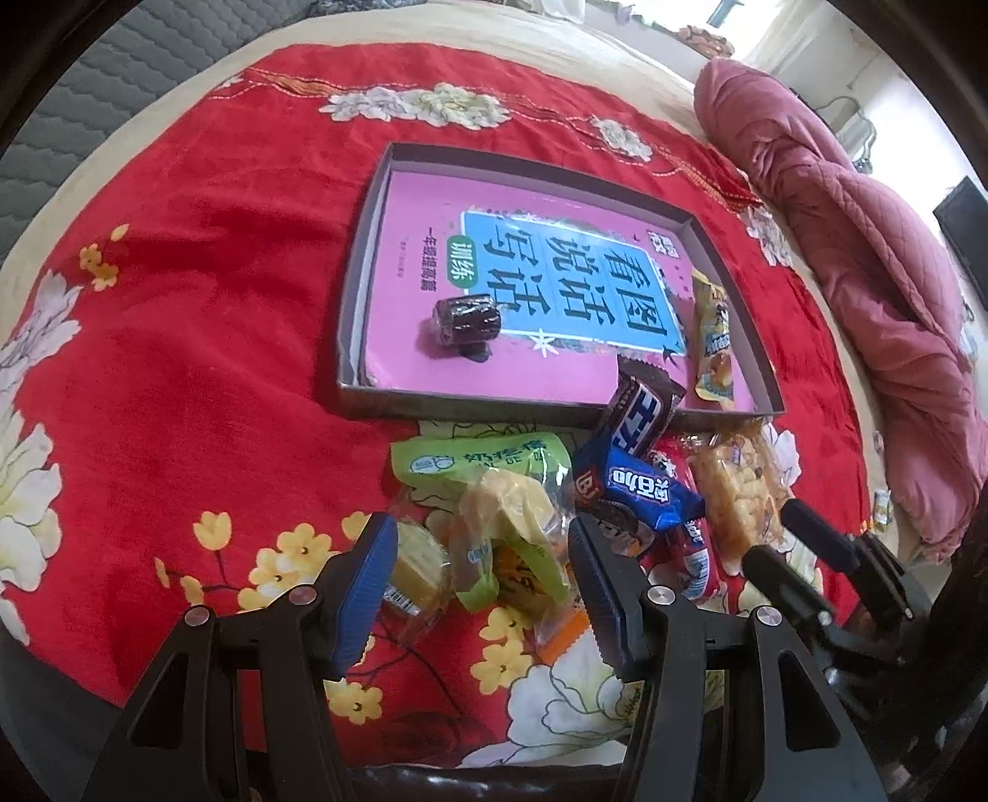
(1) Give the pixel coordinates of a yellow snack packet.
Solution: column 712, row 340
(2) Point to a dark wrapped candy, then give the depth in millimeters.
Solution: column 465, row 318, 186 mm
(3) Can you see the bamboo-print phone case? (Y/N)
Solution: N.
(4) Point to the shallow grey tray, then give the depth in millimeters.
Solution: column 352, row 321, 178 mm
